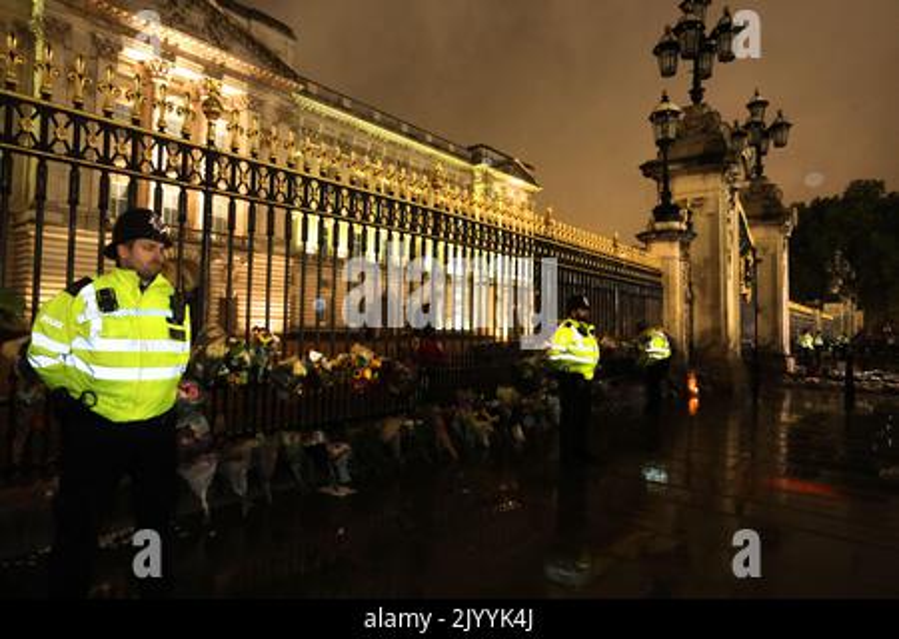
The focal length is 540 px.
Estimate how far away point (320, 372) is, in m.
5.213
